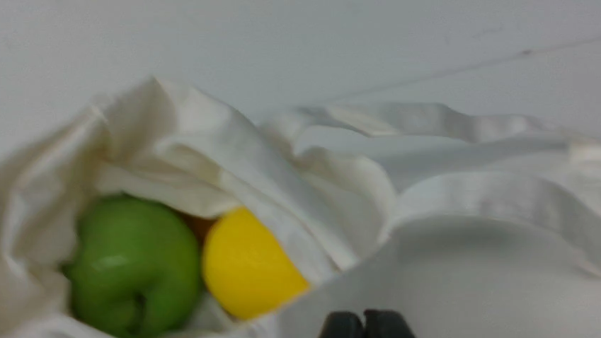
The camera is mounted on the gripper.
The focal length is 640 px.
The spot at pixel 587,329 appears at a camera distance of 0.304m.
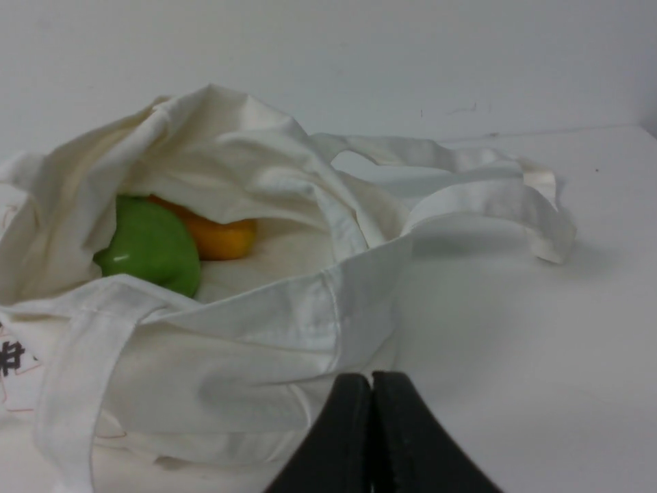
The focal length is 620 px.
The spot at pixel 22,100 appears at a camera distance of 0.544m.
